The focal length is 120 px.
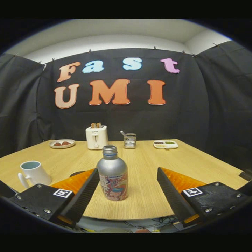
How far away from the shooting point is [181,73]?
2.719 feet

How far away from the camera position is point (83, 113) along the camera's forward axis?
0.97 meters

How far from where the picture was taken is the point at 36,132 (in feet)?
3.41

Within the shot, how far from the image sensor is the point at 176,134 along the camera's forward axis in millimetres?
884

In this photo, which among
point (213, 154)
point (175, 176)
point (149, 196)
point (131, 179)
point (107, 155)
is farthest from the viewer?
point (213, 154)

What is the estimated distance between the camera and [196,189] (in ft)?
0.20

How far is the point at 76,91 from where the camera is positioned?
95.4cm

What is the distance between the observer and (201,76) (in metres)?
0.76

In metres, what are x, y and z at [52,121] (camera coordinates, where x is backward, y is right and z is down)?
(-1.039, -0.756, -0.072)

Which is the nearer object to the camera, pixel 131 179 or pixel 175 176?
pixel 175 176

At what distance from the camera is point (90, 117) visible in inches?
38.04

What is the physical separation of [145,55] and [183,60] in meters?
0.39

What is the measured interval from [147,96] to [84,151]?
67.7 cm

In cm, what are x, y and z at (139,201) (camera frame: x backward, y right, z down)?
(-17.2, 2.5, 19.1)

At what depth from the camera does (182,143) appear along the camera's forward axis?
2.207 feet

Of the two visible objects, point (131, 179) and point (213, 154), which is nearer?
point (131, 179)

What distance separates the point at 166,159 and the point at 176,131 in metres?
0.52

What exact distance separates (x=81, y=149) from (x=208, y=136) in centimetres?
95.8

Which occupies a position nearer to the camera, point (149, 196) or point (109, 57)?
point (149, 196)

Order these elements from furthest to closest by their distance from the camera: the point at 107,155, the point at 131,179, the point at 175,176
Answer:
1. the point at 131,179
2. the point at 107,155
3. the point at 175,176

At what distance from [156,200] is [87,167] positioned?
28.3cm

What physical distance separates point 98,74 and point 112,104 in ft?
1.36

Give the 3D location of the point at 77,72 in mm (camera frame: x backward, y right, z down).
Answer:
(-938, -482, -683)
